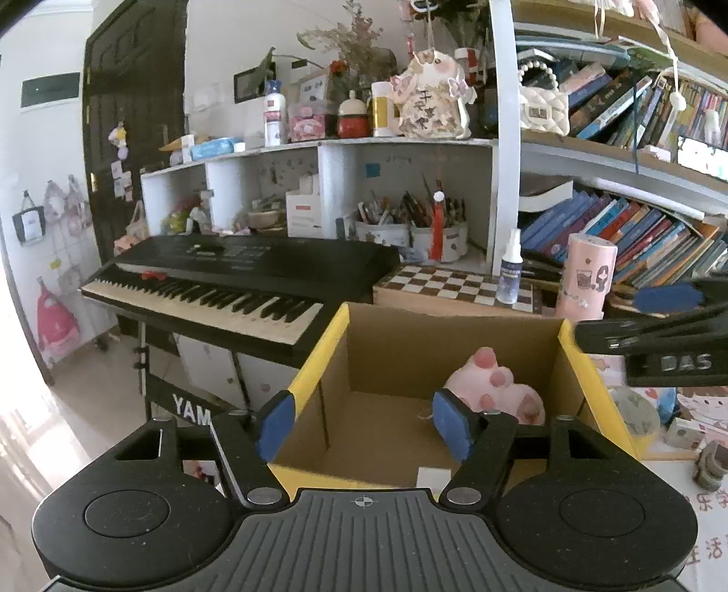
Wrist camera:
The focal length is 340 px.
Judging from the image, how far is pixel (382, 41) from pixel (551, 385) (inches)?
33.7 inches or so.
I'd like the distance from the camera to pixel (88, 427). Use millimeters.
It's 1209 millimeters away.
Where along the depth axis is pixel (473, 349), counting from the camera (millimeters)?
Roughly 334 millimeters.
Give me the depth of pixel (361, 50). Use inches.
Somewhere near 24.2 inches.
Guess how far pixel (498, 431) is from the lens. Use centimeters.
Its depth is about 8.6 centimeters.
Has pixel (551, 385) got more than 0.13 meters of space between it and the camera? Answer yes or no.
Yes.
